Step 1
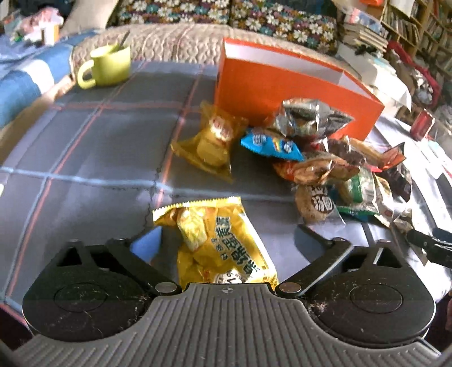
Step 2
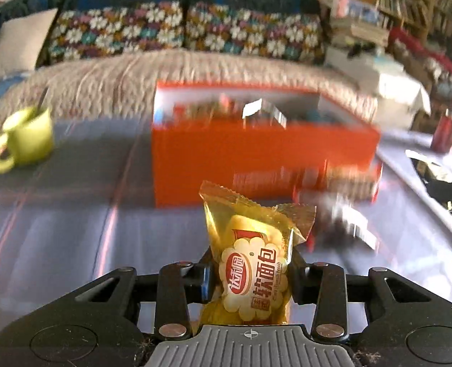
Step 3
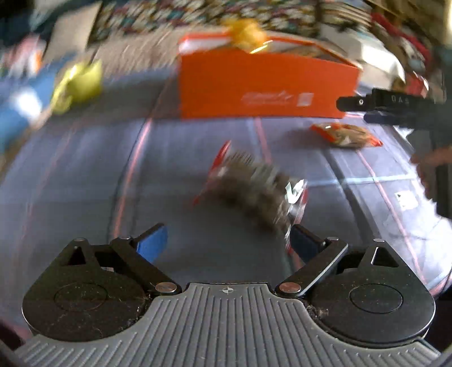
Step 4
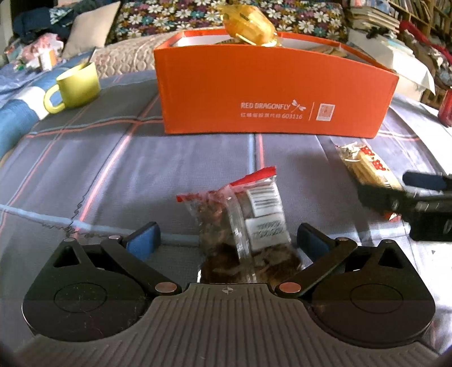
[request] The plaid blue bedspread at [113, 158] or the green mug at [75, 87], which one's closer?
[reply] The closer one is the plaid blue bedspread.
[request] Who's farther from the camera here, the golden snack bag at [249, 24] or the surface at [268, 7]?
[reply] The surface at [268, 7], by depth.
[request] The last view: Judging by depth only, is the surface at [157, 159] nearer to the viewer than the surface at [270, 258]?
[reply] No
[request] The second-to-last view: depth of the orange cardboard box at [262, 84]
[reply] 27.9 centimeters, roughly.
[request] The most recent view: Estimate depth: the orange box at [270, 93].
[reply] Estimated at 20.3 centimeters.
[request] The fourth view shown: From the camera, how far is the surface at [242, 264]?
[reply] The depth is 11.8 centimeters.
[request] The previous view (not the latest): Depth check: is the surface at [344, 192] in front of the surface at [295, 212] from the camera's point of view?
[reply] No
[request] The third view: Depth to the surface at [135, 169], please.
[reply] Close to 22.2 centimeters.
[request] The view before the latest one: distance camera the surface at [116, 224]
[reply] Roughly 17.3 centimeters.
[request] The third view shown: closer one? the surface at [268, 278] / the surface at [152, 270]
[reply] Looks like the surface at [152, 270].
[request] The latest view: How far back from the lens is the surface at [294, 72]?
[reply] It's 18.4 centimeters away.
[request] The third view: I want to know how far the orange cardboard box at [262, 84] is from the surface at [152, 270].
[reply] About 27.8 centimeters apart.
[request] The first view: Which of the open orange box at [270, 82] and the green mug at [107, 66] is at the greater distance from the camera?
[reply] My answer is the green mug.
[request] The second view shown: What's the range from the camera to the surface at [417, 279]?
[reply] Depth: 23.6 centimeters.
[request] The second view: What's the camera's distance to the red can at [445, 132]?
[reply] The camera is 52.6 centimeters from the red can at [445, 132].
